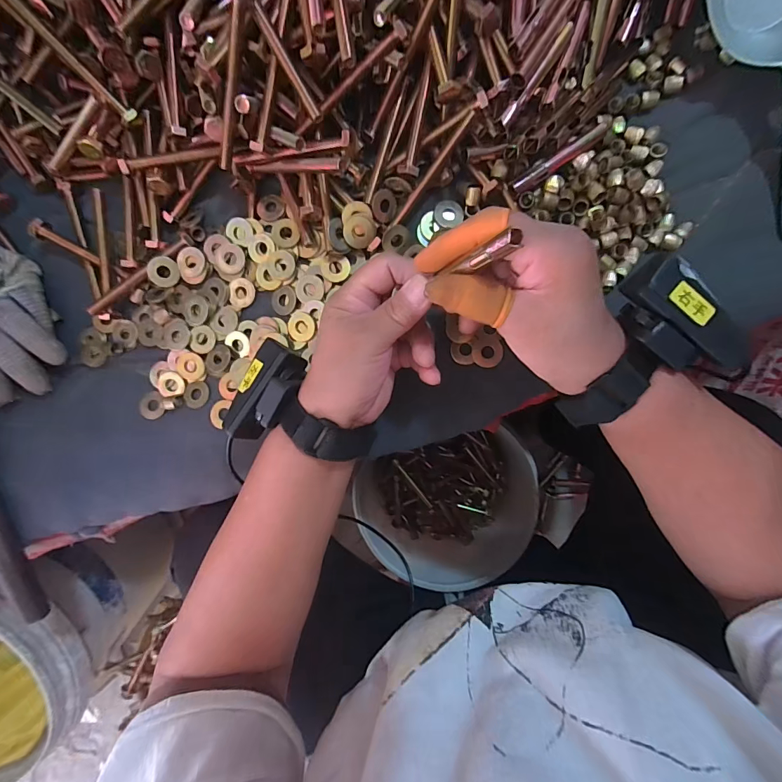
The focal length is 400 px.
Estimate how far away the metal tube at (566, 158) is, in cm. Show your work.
Endpoints: (513, 190), (611, 124)
True span ≈ 9.2 cm
Span in the image = √((611 - 513)² + (190 - 124)²) = 118 px
Depth = focal length × true span / span in the image = 400 × 9.2 / 118 = 31.2 cm
